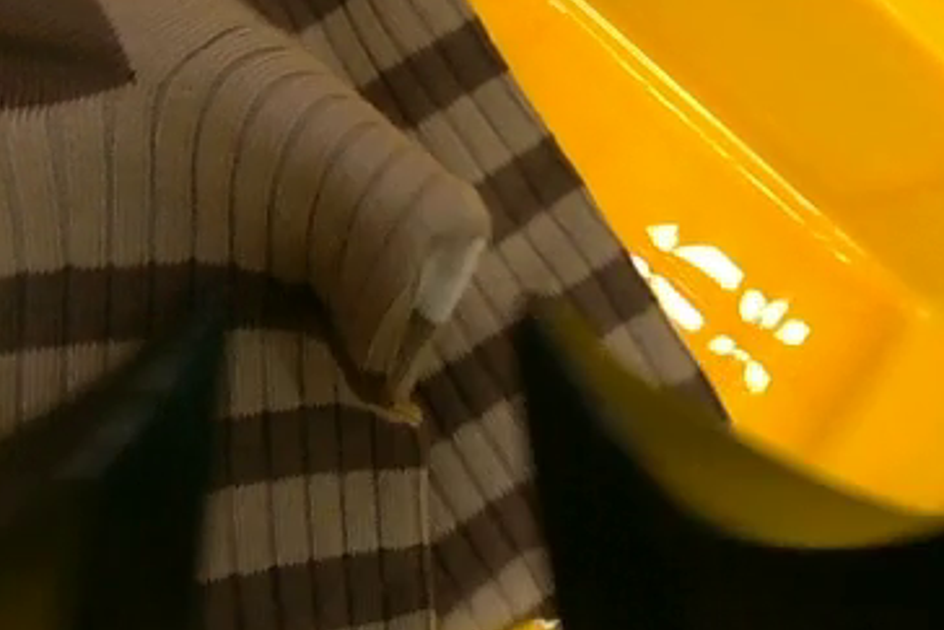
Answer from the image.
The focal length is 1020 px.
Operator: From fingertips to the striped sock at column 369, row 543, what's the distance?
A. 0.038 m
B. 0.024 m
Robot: A. 0.038 m
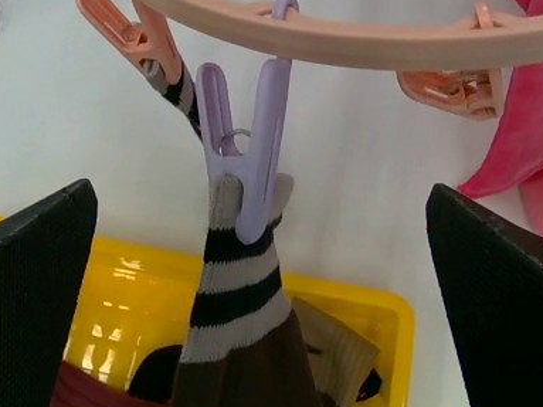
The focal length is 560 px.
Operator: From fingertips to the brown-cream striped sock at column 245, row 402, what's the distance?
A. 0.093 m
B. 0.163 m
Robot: A. 0.093 m
